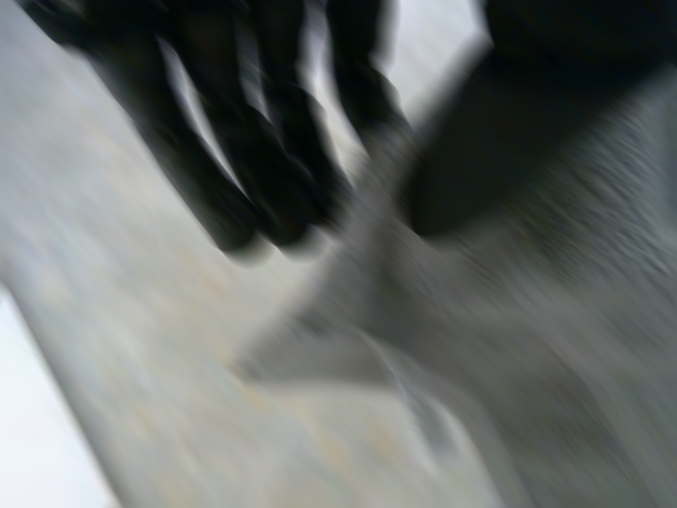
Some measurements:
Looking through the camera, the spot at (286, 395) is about 534 millimetres away.
